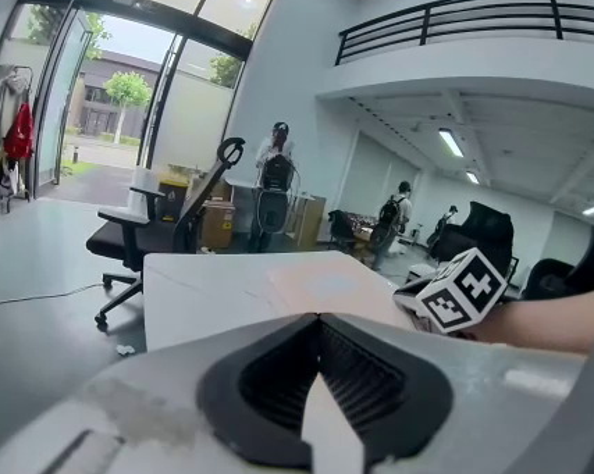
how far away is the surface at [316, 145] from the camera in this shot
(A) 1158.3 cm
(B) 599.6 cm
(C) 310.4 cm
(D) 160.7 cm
C
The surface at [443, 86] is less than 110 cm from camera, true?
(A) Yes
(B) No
B
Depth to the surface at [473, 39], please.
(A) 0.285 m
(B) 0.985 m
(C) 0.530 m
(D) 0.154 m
B
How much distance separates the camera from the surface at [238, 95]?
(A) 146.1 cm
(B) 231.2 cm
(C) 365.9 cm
B
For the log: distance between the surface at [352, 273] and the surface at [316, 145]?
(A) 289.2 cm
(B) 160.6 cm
A
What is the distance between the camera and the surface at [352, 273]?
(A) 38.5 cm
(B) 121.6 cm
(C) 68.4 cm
C
